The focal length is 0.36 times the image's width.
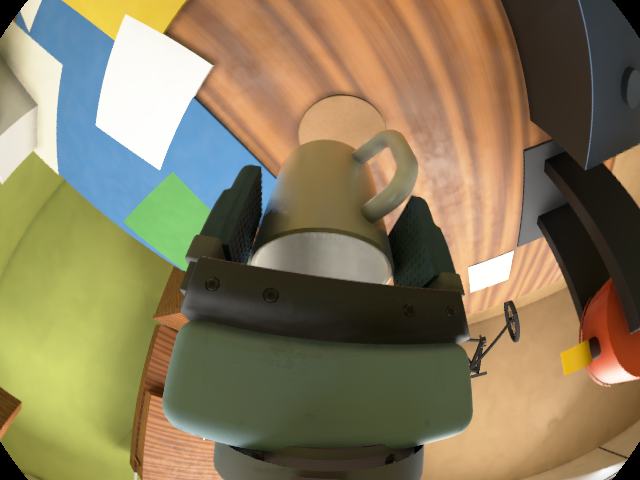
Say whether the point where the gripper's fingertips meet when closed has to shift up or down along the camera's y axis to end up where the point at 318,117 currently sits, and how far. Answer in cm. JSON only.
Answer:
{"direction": "up", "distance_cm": 13.6}

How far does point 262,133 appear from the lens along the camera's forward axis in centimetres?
28.8

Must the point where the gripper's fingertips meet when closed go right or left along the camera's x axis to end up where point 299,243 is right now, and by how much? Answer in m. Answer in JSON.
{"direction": "left", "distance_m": 0.024}

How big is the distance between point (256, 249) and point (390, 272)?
0.241ft

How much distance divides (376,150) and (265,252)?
0.098 metres

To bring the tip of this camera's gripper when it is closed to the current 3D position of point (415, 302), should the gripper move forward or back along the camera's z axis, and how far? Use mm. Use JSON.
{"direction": "back", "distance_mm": 61}

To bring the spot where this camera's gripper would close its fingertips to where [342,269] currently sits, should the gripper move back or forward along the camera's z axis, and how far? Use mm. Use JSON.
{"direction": "forward", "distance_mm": 44}

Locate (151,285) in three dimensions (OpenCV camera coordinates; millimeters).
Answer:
(-1591, 430, 1714)

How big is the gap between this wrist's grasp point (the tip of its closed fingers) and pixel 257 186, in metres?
0.044

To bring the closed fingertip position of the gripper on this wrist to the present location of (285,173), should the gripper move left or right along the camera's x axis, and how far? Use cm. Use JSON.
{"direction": "left", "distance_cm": 3.0}

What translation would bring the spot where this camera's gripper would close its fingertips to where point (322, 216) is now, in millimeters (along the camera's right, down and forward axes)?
(-6, 10, -27)

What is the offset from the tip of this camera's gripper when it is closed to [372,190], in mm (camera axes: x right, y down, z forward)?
(26, -11, 8)

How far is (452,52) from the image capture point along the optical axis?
17.3 centimetres

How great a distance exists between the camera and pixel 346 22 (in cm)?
16.7

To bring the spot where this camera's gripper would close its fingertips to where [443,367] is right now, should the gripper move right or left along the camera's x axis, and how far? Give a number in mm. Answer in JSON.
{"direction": "right", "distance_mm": 30}

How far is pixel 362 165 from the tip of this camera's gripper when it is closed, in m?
0.043

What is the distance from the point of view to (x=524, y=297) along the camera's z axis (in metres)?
2.386

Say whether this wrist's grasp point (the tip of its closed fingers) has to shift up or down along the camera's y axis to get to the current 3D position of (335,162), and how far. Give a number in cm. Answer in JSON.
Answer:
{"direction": "up", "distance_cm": 2.8}

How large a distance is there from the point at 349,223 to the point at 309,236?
0.310ft

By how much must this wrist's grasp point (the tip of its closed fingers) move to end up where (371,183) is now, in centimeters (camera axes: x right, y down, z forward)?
(2.7, -1.7, 1.5)
